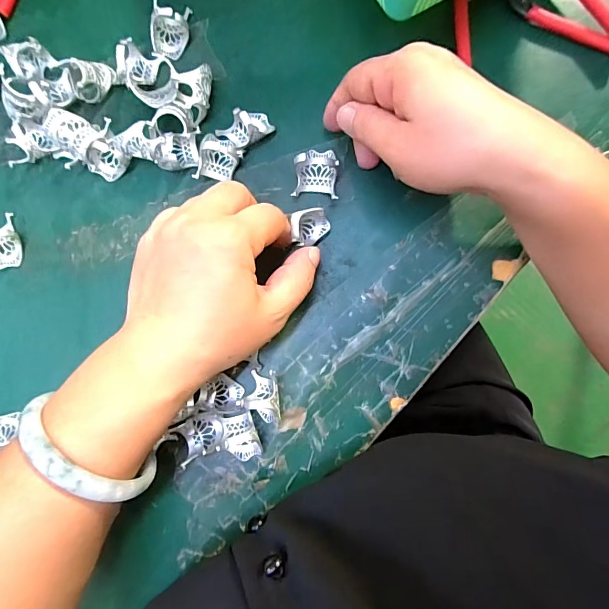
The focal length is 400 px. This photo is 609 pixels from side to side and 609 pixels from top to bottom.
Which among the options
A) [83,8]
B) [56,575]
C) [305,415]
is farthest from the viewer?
[83,8]

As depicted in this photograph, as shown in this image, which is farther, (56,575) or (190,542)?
(190,542)

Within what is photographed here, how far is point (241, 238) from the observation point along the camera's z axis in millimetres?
194

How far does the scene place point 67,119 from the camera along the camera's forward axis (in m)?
0.25

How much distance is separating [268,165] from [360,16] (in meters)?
0.12

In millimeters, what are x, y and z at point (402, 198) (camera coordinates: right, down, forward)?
(65, -70, 263)

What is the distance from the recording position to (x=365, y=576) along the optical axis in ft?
0.51

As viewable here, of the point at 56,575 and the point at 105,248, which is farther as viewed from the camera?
the point at 105,248

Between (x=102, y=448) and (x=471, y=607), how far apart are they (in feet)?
0.51

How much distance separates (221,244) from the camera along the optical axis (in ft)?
0.62

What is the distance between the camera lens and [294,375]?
260 mm

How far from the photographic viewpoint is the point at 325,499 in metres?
0.20

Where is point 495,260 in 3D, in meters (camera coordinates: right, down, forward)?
(0.126, -0.029, 0.259)

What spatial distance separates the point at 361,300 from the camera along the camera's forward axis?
0.26m

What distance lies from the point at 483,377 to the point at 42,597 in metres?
0.36

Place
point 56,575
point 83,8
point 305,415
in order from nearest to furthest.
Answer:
point 56,575 < point 305,415 < point 83,8

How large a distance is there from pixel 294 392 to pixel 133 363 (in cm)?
10.7

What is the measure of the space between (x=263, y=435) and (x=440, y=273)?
156mm

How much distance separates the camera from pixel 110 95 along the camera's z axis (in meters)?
0.28

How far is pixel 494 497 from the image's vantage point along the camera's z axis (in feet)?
0.52

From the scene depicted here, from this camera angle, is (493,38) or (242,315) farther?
(493,38)

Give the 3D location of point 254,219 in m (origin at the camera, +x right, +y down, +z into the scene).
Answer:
(-0.025, -0.044, 0.204)

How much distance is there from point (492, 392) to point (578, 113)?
0.801 feet
